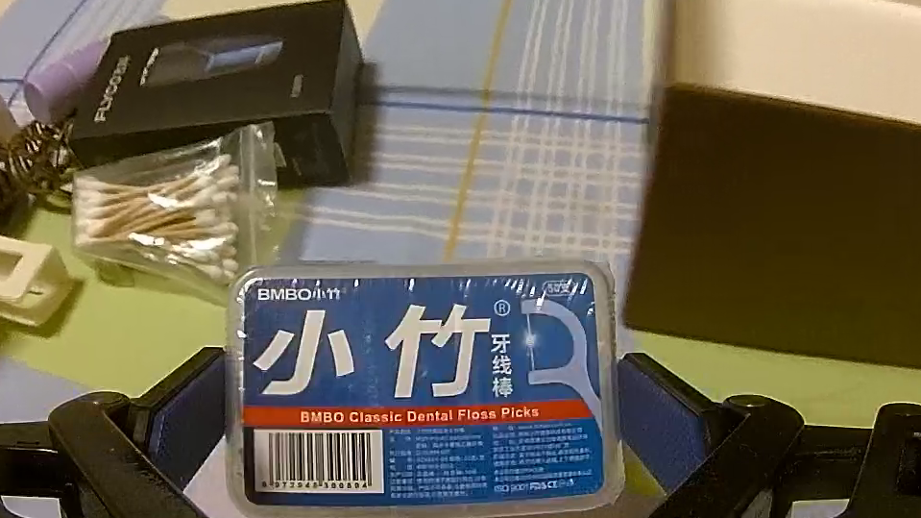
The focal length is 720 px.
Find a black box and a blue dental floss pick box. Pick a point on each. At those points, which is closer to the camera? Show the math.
Black box: at (226, 84), depth ≈ 30.1 cm
Blue dental floss pick box: at (423, 386), depth ≈ 12.6 cm
Compare the depths: 12.6 < 30.1
Closer: blue dental floss pick box
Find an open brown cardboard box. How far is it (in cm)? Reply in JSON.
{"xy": [908, 218], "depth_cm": 16.8}
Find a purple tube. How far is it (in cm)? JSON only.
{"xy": [62, 79], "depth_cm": 33.4}
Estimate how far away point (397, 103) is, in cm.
34.3
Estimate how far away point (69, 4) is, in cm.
44.3
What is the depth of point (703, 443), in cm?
9.3
